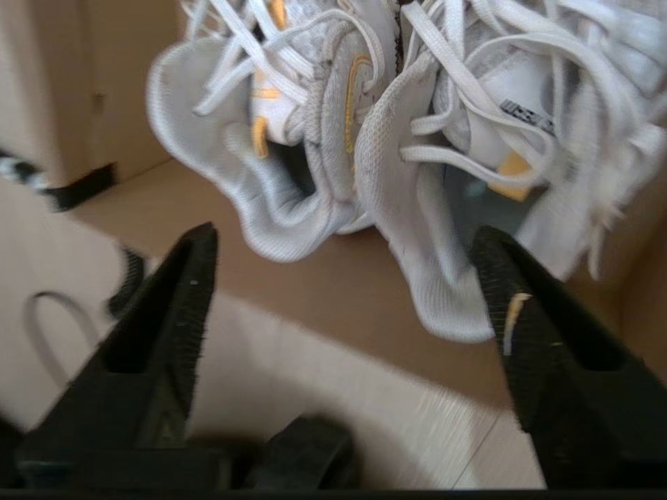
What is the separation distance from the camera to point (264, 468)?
0.376 metres

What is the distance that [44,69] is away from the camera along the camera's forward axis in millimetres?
239

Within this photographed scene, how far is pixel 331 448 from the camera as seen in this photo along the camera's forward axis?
0.400 metres

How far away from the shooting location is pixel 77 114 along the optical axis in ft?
0.834

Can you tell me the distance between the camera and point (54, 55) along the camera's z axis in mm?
241

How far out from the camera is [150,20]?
0.276m

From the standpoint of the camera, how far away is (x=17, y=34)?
225 mm

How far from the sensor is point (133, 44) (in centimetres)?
27.2

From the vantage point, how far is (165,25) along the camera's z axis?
282 millimetres
